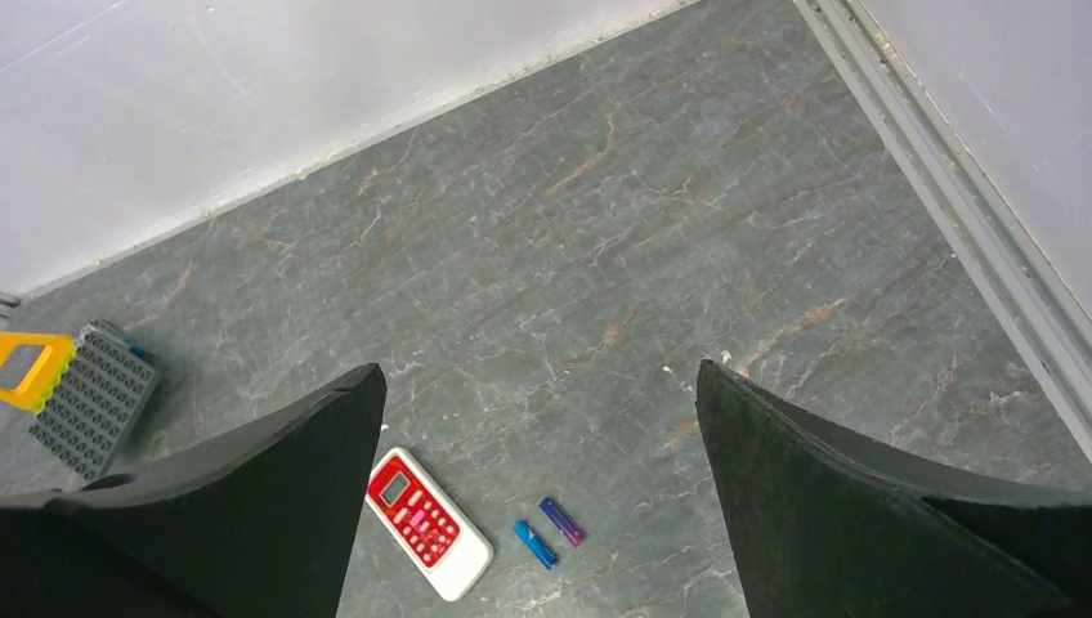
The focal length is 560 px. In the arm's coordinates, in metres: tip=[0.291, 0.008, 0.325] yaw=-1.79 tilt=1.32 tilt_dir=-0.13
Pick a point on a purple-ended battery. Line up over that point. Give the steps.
Purple-ended battery: at (547, 505)
Going straight down, the gripper lands at: (682, 493)
Offset right in the image ≈ -0.105 m
Offset up in the image ≈ -0.005 m
Image right, in the arm's axes = (cos(yaw), sin(yaw)) = (cos(-1.79), sin(-1.79)) = (-0.217, -0.976)
Image up, in the arm's axes = (-sin(yaw), cos(yaw)) = (0.976, -0.217)
Move = offset right · image right + offset up · image up = -0.105 · (-0.217, -0.976) + (-0.005) · (0.976, -0.217) = (0.018, 0.104) m
New position = tip + move = (0.291, 0.008) + (0.018, 0.104) = (0.309, 0.112) m
Distance to move = √(0.018² + 0.104²) = 0.106 m
Already lined up (within 0.02 m)? 0.106 ≥ 0.02, so no
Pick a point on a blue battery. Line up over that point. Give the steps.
Blue battery: at (524, 533)
Going straight down, the gripper lands at: (682, 493)
Offset right in the image ≈ -0.124 m
Offset up in the image ≈ -0.026 m
Image right, in the arm's axes = (cos(yaw), sin(yaw)) = (cos(-1.79), sin(-1.79)) = (-0.217, -0.976)
Image up, in the arm's axes = (-sin(yaw), cos(yaw)) = (0.976, -0.217)
Move = offset right · image right + offset up · image up = -0.124 · (-0.217, -0.976) + (-0.026) · (0.976, -0.217) = (0.002, 0.127) m
New position = tip + move = (0.291, 0.008) + (0.002, 0.127) = (0.293, 0.135) m
Distance to move = √(0.002² + 0.127²) = 0.127 m
Already lined up (within 0.02 m)? 0.127 ≥ 0.02, so no
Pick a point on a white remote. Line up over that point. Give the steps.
White remote: at (448, 550)
Going straight down, the gripper lands at: (682, 493)
Offset right in the image ≈ -0.186 m
Offset up in the image ≈ -0.037 m
Image right, in the arm's axes = (cos(yaw), sin(yaw)) = (cos(-1.79), sin(-1.79)) = (-0.217, -0.976)
Image up, in the arm's axes = (-sin(yaw), cos(yaw)) = (0.976, -0.217)
Move = offset right · image right + offset up · image up = -0.186 · (-0.217, -0.976) + (-0.037) · (0.976, -0.217) = (0.004, 0.190) m
New position = tip + move = (0.291, 0.008) + (0.004, 0.190) = (0.295, 0.198) m
Distance to move = √(0.004² + 0.190²) = 0.190 m
Already lined up (within 0.02 m)? 0.190 ≥ 0.02, so no
